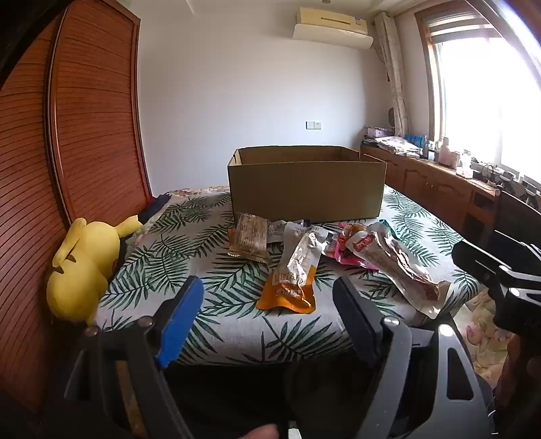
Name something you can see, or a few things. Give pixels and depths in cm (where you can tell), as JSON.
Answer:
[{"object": "bed", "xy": [210, 270], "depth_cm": 28.7}, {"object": "open cardboard box", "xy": [306, 189], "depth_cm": 36.0}, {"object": "wooden wardrobe", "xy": [85, 118]}, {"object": "white-and-orange pouch", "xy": [294, 274], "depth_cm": 24.5}, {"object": "yellow plush toy", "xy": [81, 267]}, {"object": "brown biscuit pack", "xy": [249, 238], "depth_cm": 30.1}]

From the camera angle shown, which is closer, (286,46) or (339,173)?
(339,173)

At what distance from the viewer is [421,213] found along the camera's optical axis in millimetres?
416

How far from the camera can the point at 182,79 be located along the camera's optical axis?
5.416 feet

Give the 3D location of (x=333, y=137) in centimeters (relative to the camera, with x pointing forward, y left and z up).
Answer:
(211.1, -72.7, 97.9)

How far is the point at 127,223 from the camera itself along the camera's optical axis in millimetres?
619

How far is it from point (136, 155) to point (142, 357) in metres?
1.357

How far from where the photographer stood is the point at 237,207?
0.367m

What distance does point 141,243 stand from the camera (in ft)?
1.157

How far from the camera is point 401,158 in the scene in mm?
1491

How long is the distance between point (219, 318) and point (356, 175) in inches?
12.87

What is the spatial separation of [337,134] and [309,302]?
7.524 feet

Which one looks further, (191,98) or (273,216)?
(191,98)

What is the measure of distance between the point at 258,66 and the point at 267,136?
0.809 m

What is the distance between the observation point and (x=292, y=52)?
5.332ft

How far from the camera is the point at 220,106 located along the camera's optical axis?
1.858 metres

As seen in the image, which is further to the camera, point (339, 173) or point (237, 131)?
point (237, 131)

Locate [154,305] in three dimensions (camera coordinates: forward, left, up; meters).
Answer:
(0.222, 0.147, -0.103)
